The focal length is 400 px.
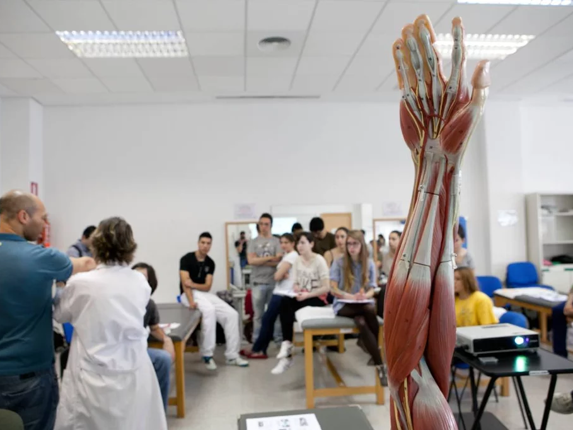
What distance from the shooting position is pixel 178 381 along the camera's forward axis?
304cm

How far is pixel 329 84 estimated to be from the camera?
5.07 meters

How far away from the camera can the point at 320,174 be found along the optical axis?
19.1ft

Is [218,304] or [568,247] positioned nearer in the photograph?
[218,304]

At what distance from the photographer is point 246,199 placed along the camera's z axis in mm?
5731

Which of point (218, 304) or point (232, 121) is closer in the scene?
point (218, 304)

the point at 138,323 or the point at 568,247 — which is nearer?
the point at 138,323

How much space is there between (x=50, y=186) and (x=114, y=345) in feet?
15.2

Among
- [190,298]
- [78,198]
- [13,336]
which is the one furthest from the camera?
[78,198]

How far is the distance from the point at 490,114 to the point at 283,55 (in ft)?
11.7

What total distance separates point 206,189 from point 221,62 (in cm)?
198

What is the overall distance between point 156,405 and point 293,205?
4.06 metres

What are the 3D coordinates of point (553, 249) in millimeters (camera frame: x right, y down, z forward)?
(4041, 520, 6136)

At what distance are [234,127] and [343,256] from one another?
2987mm

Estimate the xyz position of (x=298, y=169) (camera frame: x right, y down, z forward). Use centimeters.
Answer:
(17, -66, 581)

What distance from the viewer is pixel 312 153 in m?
5.83

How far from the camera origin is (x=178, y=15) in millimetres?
3288

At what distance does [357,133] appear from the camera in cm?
592

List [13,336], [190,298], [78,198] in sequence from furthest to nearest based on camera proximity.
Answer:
[78,198]
[190,298]
[13,336]

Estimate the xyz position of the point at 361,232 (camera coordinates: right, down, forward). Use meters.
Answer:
(0.67, 0.16, 3.59)

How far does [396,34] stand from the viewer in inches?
147

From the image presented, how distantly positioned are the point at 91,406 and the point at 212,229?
13.1ft

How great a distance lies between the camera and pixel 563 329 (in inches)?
155
